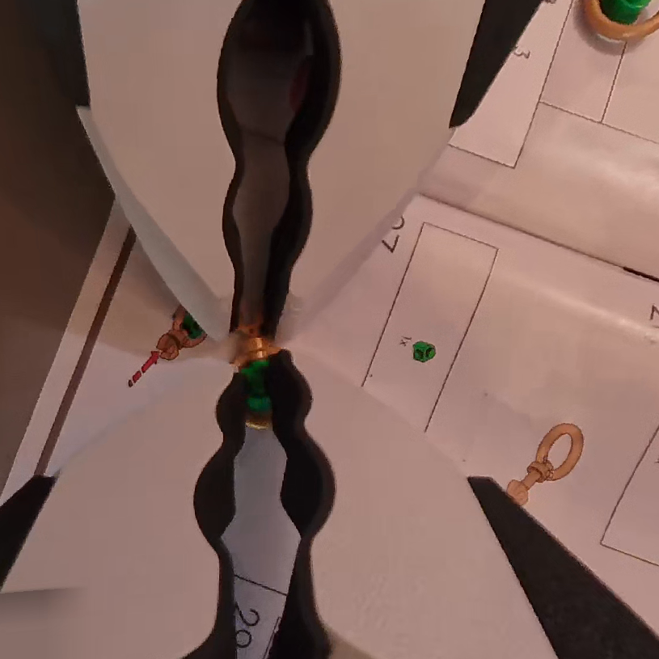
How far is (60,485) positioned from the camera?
8.7 centimetres

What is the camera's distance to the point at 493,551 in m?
0.082

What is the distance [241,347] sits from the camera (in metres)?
0.150

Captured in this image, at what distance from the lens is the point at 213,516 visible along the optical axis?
0.095 metres

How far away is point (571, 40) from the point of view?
0.171m

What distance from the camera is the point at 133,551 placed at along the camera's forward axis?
0.076 metres
